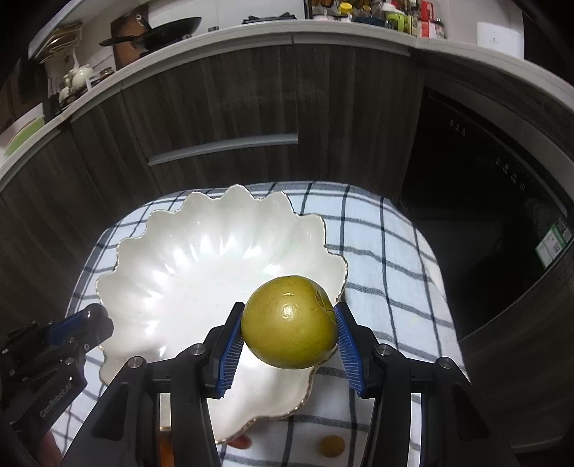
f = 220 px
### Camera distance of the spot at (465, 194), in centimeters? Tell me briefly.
Maybe 40.4 cm.

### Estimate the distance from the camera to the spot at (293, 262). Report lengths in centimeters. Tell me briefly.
It's about 24.5 cm away.

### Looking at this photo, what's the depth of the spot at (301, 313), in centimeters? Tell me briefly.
Around 8.3 cm.

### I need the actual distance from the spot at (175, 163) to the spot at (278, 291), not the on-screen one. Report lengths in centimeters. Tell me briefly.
It comes to 81.5 cm.

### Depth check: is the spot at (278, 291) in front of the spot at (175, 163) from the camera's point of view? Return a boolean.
True

